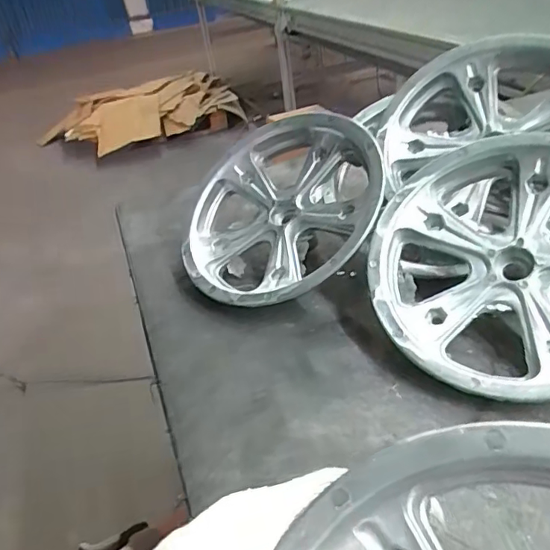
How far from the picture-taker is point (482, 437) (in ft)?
0.67

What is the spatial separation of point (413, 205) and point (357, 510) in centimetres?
29.6

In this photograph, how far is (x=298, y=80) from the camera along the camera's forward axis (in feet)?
8.77

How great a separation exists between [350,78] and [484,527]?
101.58 inches

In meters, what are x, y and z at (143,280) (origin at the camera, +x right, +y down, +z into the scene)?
(-0.138, 0.006, 0.551)

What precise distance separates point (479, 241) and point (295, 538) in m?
0.30

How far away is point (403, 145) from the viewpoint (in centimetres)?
52.3

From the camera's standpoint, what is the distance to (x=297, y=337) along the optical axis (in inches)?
17.71

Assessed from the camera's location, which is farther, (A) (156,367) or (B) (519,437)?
(A) (156,367)

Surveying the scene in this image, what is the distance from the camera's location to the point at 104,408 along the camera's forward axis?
1590 mm

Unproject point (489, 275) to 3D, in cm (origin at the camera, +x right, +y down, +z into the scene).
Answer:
(16.7, 0.0, 41.0)

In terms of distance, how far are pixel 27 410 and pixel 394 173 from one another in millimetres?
1473

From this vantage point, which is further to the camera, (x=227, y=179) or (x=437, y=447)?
(x=227, y=179)

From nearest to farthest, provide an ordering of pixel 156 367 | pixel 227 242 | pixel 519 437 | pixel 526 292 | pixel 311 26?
pixel 519 437, pixel 526 292, pixel 156 367, pixel 227 242, pixel 311 26

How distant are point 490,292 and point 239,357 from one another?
0.20 meters

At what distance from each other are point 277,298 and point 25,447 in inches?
58.89

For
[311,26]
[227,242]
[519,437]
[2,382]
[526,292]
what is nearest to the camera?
[519,437]

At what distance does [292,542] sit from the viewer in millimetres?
207

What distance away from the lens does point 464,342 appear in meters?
0.42

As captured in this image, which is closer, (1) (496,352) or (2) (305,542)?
(2) (305,542)

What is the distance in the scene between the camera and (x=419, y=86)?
53.0 centimetres

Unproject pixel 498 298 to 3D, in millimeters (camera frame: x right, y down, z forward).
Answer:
(171, 18, 401)

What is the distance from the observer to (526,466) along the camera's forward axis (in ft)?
0.66
